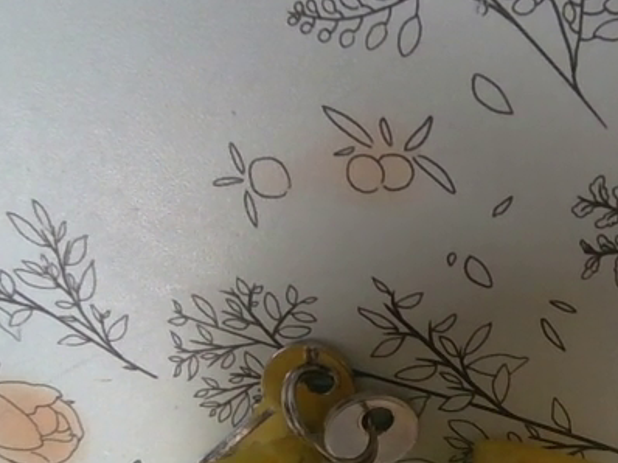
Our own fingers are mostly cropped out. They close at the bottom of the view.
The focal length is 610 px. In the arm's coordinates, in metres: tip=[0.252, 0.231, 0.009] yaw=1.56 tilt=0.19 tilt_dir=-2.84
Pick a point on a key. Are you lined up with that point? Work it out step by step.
Key: at (376, 428)
Going straight down, the gripper lands at: (397, 460)
Error right in the picture ≈ -0.002 m
Error up in the picture ≈ 0.009 m
Picture right, in the arm's axes = (cos(yaw), sin(yaw)) = (cos(1.56), sin(1.56)) = (0.011, 1.000)
Picture up, in the arm's axes = (-sin(yaw), cos(yaw)) = (-1.000, 0.011)
Move = error right * picture right + error up * picture up = -0.002 * (0.011, 1.000) + 0.009 * (-1.000, 0.011) = (-0.009, -0.002) m
New position = tip + move = (0.252, 0.231) + (-0.009, -0.002) = (0.243, 0.229) m
Length of the move = sqrt((-0.009)^2 + (-0.002)^2) = 0.009 m
Lined up (within 0.02 m)? 0.009 < 0.02, so yes
